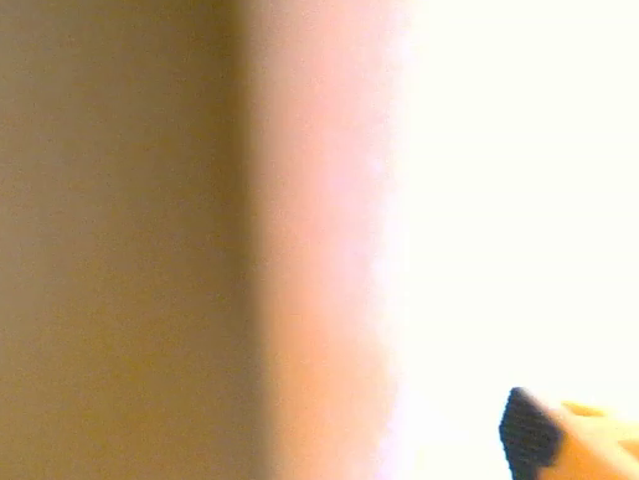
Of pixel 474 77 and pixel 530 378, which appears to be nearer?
pixel 474 77

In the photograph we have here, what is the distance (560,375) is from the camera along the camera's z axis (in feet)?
1.117

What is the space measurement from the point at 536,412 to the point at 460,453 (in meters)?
0.229

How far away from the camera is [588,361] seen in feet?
1.213

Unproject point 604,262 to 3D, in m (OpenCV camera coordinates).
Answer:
(0.174, 0.014, 0.304)

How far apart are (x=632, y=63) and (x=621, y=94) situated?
0.54 inches

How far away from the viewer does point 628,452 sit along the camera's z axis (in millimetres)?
75

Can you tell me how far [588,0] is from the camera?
181mm

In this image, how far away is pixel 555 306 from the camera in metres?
0.284

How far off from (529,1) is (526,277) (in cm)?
13.2

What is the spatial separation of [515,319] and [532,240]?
0.048 m

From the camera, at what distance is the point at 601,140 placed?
0.767ft

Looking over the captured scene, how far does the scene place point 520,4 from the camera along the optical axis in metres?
0.159

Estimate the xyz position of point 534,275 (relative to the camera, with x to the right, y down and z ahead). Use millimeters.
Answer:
(108, 18, 249)

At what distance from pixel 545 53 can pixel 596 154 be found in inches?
3.25

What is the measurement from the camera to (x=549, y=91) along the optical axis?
18.9cm

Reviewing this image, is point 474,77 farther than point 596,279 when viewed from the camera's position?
No

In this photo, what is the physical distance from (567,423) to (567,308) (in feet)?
0.808

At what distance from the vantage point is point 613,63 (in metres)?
0.212

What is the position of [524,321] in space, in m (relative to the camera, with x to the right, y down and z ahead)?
(0.109, 0.044, 0.265)
